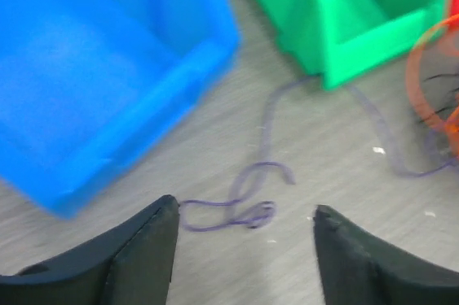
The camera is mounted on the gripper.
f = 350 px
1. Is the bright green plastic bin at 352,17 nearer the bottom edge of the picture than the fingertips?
No.
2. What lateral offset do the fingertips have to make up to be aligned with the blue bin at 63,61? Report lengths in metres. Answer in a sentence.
Lining my fingers up with the blue bin at 63,61 takes a sideways move of 0.136 m to the left.
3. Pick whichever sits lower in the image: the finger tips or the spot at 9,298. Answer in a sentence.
In the image, the spot at 9,298 appears lower than the finger tips.
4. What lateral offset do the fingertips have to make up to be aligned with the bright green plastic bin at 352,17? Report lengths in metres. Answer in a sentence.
Lining my fingers up with the bright green plastic bin at 352,17 takes a sideways move of 0.094 m to the right.
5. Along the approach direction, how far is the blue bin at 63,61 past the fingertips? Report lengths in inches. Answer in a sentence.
The approach depth from the fingertips to the blue bin at 63,61 is about 5.8 in.
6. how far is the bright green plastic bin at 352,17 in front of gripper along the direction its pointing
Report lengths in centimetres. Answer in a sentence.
Along where the gripper points, the separation between its tips and the bright green plastic bin at 352,17 is 22.5 cm.
